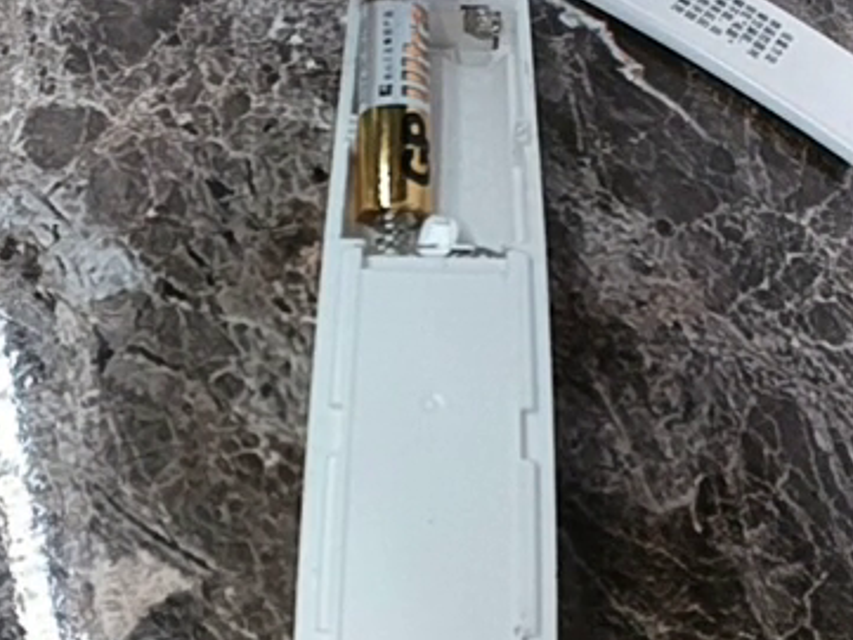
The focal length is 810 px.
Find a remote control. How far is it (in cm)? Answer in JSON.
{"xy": [421, 490], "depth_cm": 9.0}
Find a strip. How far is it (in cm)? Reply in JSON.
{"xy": [686, 5], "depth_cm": 14.8}
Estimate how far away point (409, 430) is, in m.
0.093
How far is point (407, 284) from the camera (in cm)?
10.0
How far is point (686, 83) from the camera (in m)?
0.147
